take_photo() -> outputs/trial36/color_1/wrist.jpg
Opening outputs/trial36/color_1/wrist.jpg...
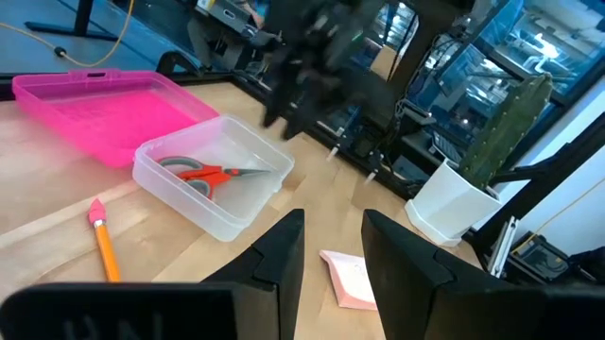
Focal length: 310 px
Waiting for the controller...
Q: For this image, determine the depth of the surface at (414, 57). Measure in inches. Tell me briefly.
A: Its depth is about 23.0 inches.
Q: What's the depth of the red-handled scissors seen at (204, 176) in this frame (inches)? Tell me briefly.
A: It's roughly 14.6 inches from the lens.
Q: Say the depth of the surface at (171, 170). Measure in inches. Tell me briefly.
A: About 14.5 inches from the camera.
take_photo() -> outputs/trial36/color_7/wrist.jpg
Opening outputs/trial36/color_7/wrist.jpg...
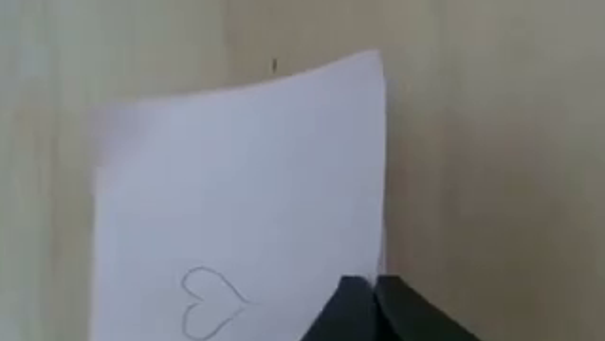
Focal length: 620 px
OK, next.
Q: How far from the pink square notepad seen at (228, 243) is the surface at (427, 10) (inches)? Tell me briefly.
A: Somewhere around 2.6 inches.
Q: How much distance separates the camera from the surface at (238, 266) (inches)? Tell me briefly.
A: Estimated at 5.1 inches.
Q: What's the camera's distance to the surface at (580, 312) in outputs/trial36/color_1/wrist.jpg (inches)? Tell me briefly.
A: It's about 1.3 inches away.
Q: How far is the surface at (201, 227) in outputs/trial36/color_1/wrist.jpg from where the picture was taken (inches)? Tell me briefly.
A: Looks like 12.5 inches.
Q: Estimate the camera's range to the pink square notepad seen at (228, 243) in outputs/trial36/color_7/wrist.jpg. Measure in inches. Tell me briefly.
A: It's roughly 5.2 inches from the lens.
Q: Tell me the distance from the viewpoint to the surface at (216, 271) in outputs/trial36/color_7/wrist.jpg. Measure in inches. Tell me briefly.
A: The depth is 5.2 inches.
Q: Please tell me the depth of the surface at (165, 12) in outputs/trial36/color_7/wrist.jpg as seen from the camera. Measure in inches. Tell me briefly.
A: 5.8 inches, roughly.
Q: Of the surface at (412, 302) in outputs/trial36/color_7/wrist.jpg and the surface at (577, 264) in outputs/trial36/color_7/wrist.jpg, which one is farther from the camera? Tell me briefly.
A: The surface at (577, 264) in outputs/trial36/color_7/wrist.jpg is more distant.
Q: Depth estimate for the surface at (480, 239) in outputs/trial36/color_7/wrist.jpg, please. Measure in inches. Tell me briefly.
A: Somewhere near 4.8 inches.
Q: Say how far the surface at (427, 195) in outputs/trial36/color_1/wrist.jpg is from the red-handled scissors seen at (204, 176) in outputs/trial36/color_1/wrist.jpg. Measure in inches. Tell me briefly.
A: Close to 18.9 inches.
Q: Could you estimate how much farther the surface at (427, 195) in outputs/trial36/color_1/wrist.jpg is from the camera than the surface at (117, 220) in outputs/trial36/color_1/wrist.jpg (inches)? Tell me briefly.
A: Approximately 14.9 inches.
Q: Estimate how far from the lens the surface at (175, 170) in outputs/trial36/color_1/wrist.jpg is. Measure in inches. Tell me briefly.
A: Approximately 14.7 inches.
